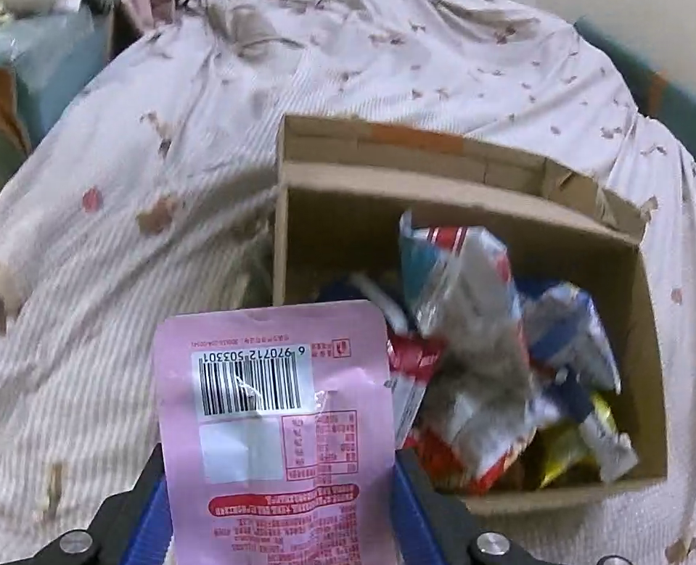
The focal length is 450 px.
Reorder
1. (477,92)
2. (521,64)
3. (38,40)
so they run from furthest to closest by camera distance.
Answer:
(521,64) → (477,92) → (38,40)

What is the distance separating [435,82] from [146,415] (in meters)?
0.739

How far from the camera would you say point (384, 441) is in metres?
0.107

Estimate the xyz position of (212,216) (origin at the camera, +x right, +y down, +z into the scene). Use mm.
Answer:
(-126, -64, 407)

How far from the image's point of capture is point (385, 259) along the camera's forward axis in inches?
13.35

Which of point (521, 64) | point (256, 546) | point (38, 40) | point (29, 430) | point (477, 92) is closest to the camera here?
point (256, 546)

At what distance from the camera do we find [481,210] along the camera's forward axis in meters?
0.280

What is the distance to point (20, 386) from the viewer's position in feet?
0.870

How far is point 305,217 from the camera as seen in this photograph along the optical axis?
0.285 metres

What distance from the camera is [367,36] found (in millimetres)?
882

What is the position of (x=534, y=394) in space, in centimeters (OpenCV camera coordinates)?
(12.7, 7.0, 27.5)

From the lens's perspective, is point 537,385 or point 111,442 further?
point 537,385

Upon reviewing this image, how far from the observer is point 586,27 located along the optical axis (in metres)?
1.193

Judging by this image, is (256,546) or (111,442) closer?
(256,546)

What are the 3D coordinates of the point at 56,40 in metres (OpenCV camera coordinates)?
(-0.299, -0.281, 0.361)

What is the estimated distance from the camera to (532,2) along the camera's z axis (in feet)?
4.729

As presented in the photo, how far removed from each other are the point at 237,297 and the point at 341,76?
53.1 centimetres

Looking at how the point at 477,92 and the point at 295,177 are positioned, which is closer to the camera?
the point at 295,177

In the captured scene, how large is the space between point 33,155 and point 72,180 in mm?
52

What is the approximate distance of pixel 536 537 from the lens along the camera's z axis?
0.886 ft

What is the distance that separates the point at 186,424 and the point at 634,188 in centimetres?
75.0

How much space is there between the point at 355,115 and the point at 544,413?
0.490 metres

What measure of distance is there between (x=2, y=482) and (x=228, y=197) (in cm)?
32.1
